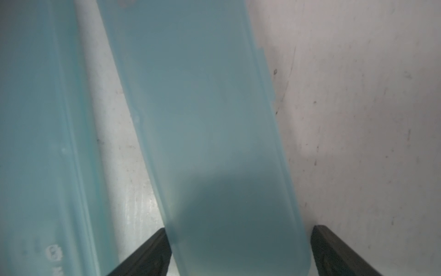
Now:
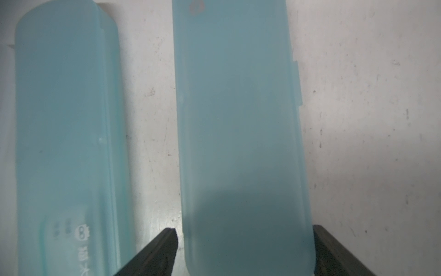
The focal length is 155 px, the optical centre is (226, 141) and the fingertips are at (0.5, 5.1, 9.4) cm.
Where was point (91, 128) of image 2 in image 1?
[52, 136]
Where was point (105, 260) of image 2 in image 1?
[83, 273]
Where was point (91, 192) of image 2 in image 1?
[59, 207]
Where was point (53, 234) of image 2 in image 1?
[21, 253]
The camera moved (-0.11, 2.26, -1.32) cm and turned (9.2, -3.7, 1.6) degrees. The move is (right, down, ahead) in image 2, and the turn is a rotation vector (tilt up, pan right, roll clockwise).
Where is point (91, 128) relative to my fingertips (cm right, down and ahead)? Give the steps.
Same point in image 1: (52, 136)
Lens distortion: small
Corrected for the turn = (52, 136) rotated by (-9.2, 3.7, -1.6) degrees = (72, 165)
Disparity in y = 165 − 128 = 37 px
Pixels from centre = 165 − 141 = 24 px
Depth = (focal length × move down − pixels from centre × move ahead) ÷ disparity = (155 × 2.26 − 24 × (-1.32)) ÷ 37 = (350.3 − (-31.68)) ÷ 37 = 381.98 ÷ 37 = 10.3 cm
Right of the camera = (x − centre x) × depth ÷ focal length = (91 − 226) × 10.3 ÷ 155 = -9.0 cm
Down from the camera = (y − centre y) × depth ÷ focal length = (128 − 141) × 10.3 ÷ 155 = -0.9 cm
Offset = (right, down, depth) − fingertips = (-9.0, -0.9, 10.3) − (0.5, 5.1, 9.4) = (-9.5, -6.0, 0.9) cm
Would the fingertips close on that exact spot? no
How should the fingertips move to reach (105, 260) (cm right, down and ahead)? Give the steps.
Same point in image 1: (83, 273)
Lens distortion: small
Corrected for the turn = (83, 273) rotated by (-9.2, 3.7, -1.6) degrees = (83, 317)
Disparity in y = 317 − 260 = 57 px
Pixels from centre = 317 − 141 = 176 px
Depth = (focal length × move down − pixels from centre × move ahead) ÷ disparity = (155 × 2.26 − 176 × (-1.32)) ÷ 57 = (350.3 − (-232.32)) ÷ 57 = 582.62 ÷ 57 = 10.2 cm
Right of the camera ≈ -8.0 cm
Down from the camera ≈ 7.3 cm
Offset = (right, down, depth) − fingertips = (-8.0, 7.3, 10.2) − (0.5, 5.1, 9.4) = (-8.5, 2.2, 0.8) cm
Would the fingertips close on that exact spot? no
